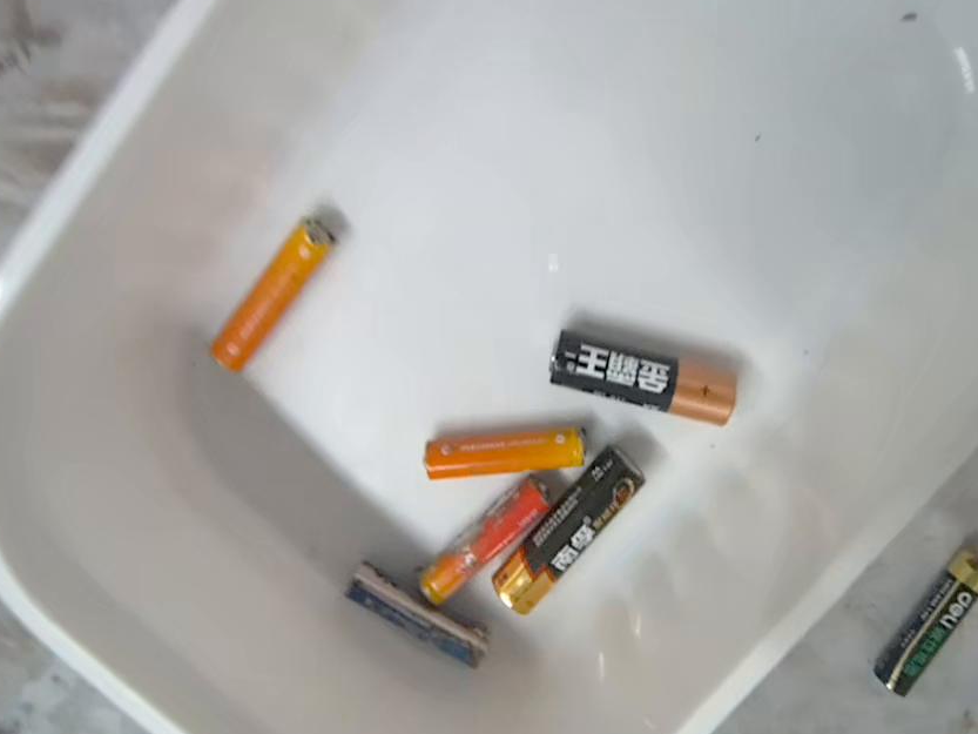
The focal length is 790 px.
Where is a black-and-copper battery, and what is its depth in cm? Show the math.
Position in the image: (609, 480)
Opposite edges: (505, 600), (629, 461)
Apparent size = √((629 - 505)² + (600 - 461)²) = 186 px
Real size ≈ 5.0 cm
Depth = focal length × real size / apparent size = 790 × 5.0 / 186 = 21.2 cm
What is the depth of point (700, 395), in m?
0.207
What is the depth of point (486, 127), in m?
0.207
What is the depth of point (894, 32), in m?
0.201
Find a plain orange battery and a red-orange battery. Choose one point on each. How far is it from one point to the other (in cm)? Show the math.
Plain orange battery: at (461, 457), depth ≈ 21.4 cm
Red-orange battery: at (516, 510), depth ≈ 21.6 cm
Gap in the image plane ≈ 2.0 cm
Depth gap = 21.6 - 21.4 = 0.2 cm
Distance = √(gap in the image plane² + depth gap²) = √(2.0² + 0.2²) = 2.0 cm
